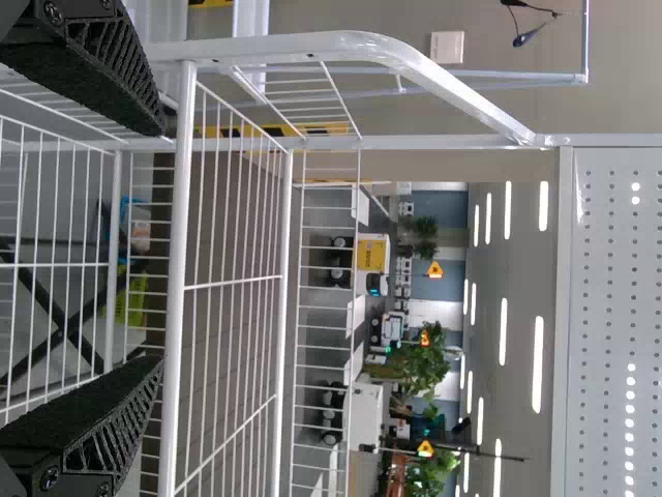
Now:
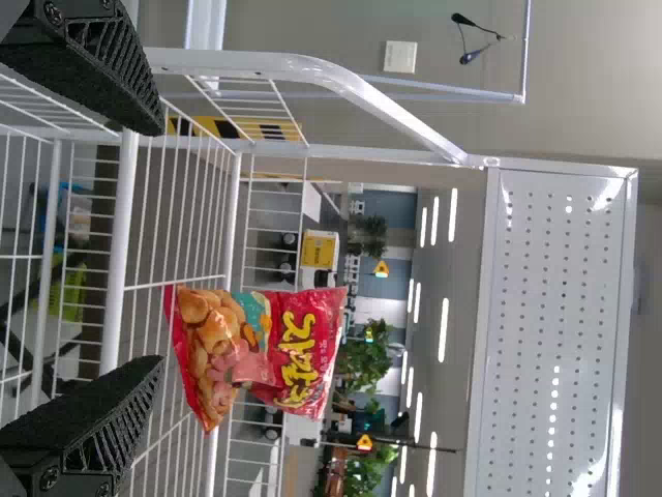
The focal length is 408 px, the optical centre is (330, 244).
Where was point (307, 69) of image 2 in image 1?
[361, 45]
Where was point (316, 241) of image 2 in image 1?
[366, 244]
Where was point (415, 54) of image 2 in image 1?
[462, 43]
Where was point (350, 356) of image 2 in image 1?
[405, 360]
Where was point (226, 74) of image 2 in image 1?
[274, 60]
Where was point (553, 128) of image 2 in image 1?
[622, 108]
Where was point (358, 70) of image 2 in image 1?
hidden
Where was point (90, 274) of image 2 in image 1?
[152, 280]
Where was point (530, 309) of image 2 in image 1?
[617, 301]
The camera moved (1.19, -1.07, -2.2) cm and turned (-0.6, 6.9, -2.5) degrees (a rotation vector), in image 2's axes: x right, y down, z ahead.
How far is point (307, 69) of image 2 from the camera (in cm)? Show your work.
Match in image 1: (361, 45)
Lens distortion: small
Corrected for the turn = (361, 45) rotated by (0.6, -6.9, 2.5) degrees = (321, 41)
Parallax in y = 41 - 69 = -28 px
Pixels from centre = 41 - 244 = -203 px
Depth = (focal length * move down - pixels from centre * move ahead) / parallax = (408 * (-1.07) - (-203) * (-2.2)) / (-28) = (-436.56 - 446.6) / (-28) = -883.16 / (-28) = 31.5 cm
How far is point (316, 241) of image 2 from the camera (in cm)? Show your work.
Match in image 1: (366, 244)
Lens distortion: small
Corrected for the turn = (366, 244) rotated by (0.6, -6.9, 2.5) degrees = (317, 240)
Parallax in x = 317 - 316 = 1 px, too small to triangulate
Depth by eye ≈ 492.2 cm
